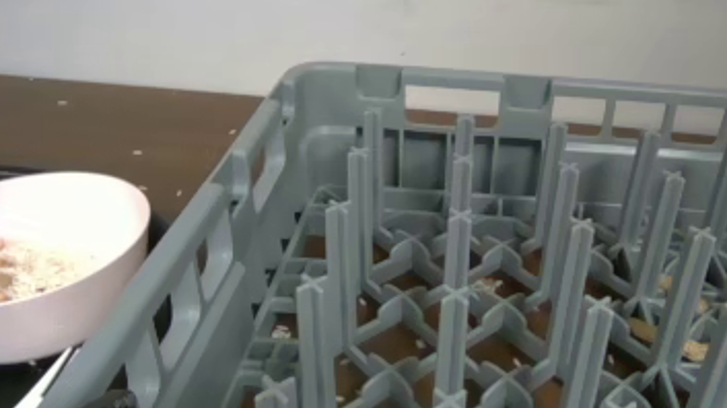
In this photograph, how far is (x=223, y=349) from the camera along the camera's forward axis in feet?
0.99

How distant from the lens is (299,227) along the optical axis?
422 millimetres

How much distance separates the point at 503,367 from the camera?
329mm

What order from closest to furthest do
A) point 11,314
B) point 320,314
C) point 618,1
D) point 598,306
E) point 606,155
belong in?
point 598,306
point 320,314
point 11,314
point 606,155
point 618,1

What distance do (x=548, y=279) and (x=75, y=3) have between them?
515 mm

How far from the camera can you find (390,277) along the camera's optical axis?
15.47 inches

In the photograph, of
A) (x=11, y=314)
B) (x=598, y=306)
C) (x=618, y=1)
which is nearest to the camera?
(x=598, y=306)

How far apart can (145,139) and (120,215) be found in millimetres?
187

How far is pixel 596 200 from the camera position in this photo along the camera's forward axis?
1.452ft

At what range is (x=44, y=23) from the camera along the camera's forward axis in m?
0.67

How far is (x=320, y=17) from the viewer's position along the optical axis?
609 mm

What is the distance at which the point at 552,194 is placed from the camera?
0.40m

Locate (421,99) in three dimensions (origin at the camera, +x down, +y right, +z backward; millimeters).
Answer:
(-99, 56, -636)

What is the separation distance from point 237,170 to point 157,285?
9.5 cm

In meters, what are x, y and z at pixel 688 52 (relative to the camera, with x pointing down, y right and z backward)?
(-0.134, 0.288, -0.554)

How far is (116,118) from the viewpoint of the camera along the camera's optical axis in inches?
23.99

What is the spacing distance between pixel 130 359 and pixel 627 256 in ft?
0.94

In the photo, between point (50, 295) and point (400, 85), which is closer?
point (50, 295)

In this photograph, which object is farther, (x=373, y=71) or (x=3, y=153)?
(x=3, y=153)

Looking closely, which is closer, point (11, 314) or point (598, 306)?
point (598, 306)

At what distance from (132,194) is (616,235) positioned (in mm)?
289

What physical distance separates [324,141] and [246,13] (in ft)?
0.75

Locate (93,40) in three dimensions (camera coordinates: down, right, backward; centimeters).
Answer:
(-15.5, -25.0, -66.7)
